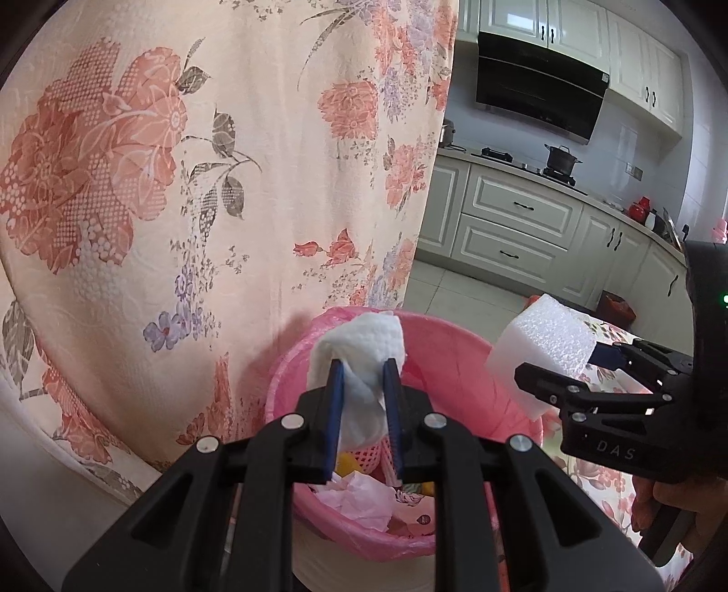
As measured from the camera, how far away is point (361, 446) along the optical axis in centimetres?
11.4

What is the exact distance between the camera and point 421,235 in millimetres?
1794

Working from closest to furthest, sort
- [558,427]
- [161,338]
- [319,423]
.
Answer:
[319,423], [161,338], [558,427]

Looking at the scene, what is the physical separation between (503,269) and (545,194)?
0.559m

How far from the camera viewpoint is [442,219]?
1.676 m

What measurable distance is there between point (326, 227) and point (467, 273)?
1676 millimetres

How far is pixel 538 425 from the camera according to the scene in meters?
0.188

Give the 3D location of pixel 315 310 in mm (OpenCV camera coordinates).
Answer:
(-55, 13, 325)

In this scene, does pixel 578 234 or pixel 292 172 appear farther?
pixel 578 234

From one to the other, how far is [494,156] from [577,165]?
29.72 inches

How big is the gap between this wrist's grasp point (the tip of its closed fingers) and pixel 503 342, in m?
0.102

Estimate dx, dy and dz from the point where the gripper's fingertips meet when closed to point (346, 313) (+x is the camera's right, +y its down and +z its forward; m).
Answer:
(-0.016, -0.021, 0.157)

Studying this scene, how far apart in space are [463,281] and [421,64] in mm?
1545

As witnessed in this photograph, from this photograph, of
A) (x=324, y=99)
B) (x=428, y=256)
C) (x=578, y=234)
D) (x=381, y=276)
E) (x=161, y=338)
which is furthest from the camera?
(x=428, y=256)

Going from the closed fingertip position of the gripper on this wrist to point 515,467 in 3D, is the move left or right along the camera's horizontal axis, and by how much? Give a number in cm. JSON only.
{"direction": "right", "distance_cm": 3.8}

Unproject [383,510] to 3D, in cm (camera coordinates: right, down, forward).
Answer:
(1.9, 18.9, 20.0)

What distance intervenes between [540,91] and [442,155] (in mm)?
930

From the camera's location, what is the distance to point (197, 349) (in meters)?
0.139

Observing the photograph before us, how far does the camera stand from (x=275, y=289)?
24.8 centimetres

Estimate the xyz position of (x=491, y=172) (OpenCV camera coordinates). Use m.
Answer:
(0.750, -0.739, 1.387)

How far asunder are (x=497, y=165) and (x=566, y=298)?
965 mm

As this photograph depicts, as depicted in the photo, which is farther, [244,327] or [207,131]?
[244,327]

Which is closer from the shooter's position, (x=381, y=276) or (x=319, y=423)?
(x=319, y=423)

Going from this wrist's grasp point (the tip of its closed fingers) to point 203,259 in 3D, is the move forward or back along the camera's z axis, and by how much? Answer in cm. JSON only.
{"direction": "forward", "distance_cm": 2.2}

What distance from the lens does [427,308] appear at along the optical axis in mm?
1485

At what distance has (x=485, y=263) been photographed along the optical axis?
1678mm

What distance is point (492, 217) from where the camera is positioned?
1514mm
